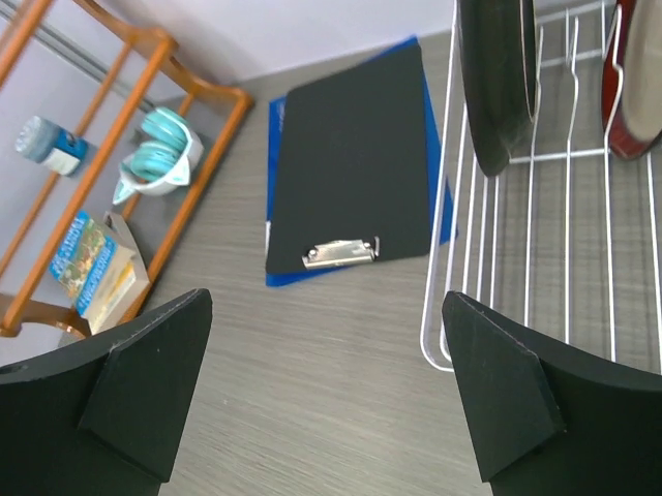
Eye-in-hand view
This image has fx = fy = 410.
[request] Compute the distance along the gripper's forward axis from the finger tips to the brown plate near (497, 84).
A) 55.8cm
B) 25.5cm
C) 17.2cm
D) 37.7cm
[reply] C
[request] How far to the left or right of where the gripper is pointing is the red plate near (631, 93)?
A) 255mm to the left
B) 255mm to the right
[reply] B
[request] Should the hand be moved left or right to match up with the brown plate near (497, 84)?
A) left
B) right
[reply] B
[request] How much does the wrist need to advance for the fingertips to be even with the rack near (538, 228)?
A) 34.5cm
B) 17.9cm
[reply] B
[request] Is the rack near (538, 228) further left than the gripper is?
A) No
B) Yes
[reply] A
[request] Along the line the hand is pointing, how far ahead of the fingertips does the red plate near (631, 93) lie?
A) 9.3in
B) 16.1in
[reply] A
